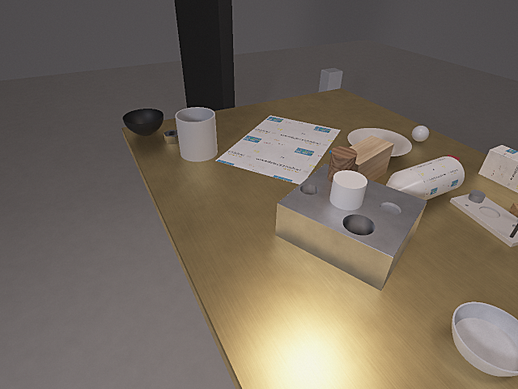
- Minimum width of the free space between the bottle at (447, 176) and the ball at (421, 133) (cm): 16.6
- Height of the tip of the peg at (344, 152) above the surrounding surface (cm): 5.1
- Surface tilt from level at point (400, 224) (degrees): 0
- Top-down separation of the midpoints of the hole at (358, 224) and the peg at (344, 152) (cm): 12.2
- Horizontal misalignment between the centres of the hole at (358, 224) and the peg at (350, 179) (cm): 5.8
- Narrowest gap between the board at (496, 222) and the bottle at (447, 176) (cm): 1.4
